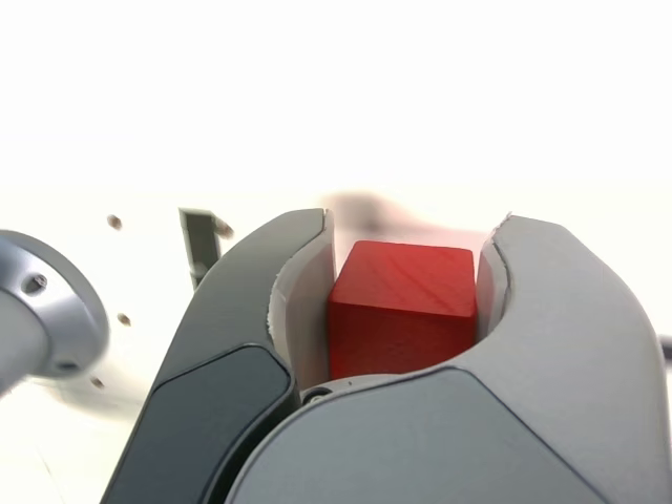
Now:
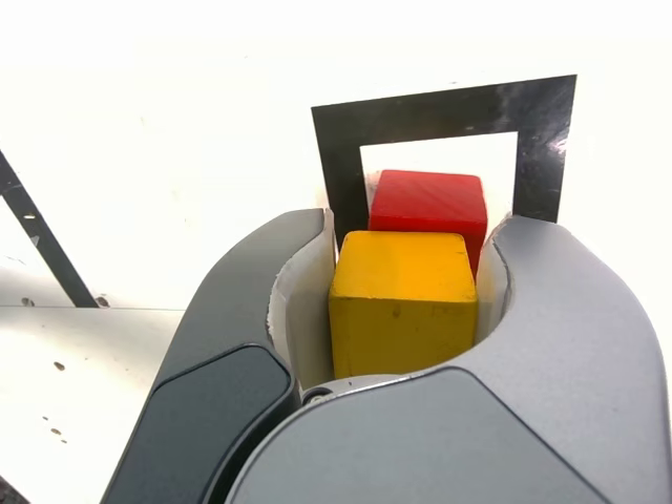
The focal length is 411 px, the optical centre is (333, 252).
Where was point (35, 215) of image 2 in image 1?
hidden
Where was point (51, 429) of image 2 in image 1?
out of view
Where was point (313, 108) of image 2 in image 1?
hidden
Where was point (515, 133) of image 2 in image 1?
out of view
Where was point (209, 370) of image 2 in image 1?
on the gripper
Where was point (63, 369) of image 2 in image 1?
hidden
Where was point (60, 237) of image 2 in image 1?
hidden
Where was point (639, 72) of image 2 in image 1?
out of view
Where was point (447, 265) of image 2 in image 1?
moved
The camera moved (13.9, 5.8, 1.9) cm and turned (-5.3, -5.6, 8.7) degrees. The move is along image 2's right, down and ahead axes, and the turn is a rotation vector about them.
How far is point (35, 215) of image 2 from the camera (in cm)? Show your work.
Same point in image 1: hidden, so can't triangulate
Depth ≈ 23.4 cm
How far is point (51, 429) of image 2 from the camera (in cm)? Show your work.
Same point in image 1: out of view, so can't triangulate
Depth ≈ 39.0 cm
